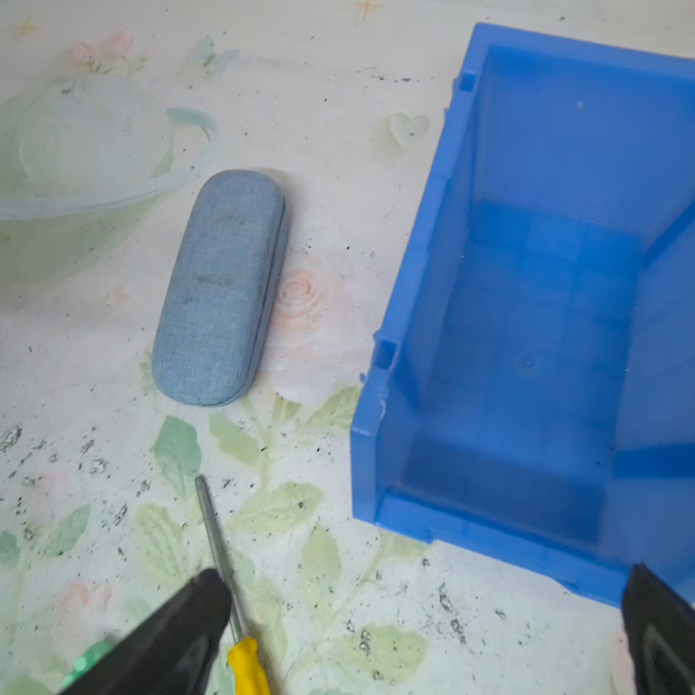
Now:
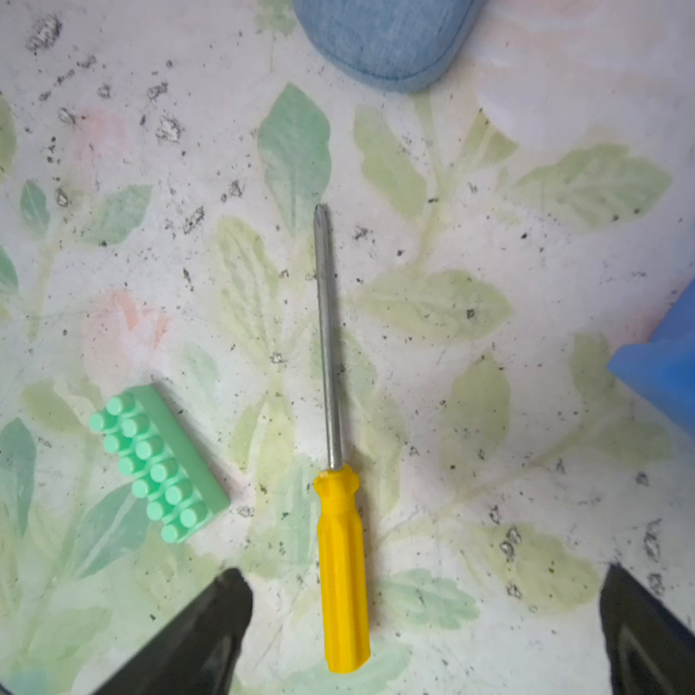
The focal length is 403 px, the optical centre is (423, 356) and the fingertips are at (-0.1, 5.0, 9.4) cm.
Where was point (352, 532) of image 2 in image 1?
[258, 682]
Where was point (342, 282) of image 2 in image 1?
[221, 516]
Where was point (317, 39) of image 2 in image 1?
[175, 399]
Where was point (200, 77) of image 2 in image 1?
[113, 429]
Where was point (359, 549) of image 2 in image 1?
[265, 692]
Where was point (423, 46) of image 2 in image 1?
[231, 386]
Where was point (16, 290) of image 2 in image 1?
out of view
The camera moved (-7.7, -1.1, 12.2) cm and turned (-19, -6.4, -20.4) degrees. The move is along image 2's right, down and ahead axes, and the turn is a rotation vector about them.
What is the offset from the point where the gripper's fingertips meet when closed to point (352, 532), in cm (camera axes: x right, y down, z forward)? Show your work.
In image 1: (258, 682)
Lens distortion: small, but non-square pixels can throw off triangulation
Depth by eye ≈ 14.9 cm
Right of the camera ≈ -2.6 cm
Down from the camera ≈ 6.1 cm
Offset = (right, down, depth) − fingertips = (-2.6, 6.1, 14.9) − (-0.1, 5.0, 9.4) = (-2.5, 1.1, 5.5) cm
Between the fingers? no
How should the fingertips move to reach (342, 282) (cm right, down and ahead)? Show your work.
In image 1: (221, 516)
Lens distortion: small
Corrected for the turn = (221, 516) rotated by (19, 6.4, 20.4) degrees = (265, 309)
Parallax in x = 265 − 342 = -77 px
Pixels from centre = 265 − 423 = -158 px
Depth = (focal length × move right − pixels from centre × move ahead) / parallax = (403 × (-7.7) − (-158) × 12.2) / (-77) = (-3103.1 − (-1927.6)) / (-77) = -1175.5 / (-77) = 15.3 cm
Right of the camera ≈ -3.1 cm
Down from the camera ≈ -2.6 cm
Offset = (right, down, depth) − fingertips = (-3.1, -2.6, 15.3) − (-0.1, 5.0, 9.4) = (-3.0, -7.6, 5.9) cm
Between the fingers? no
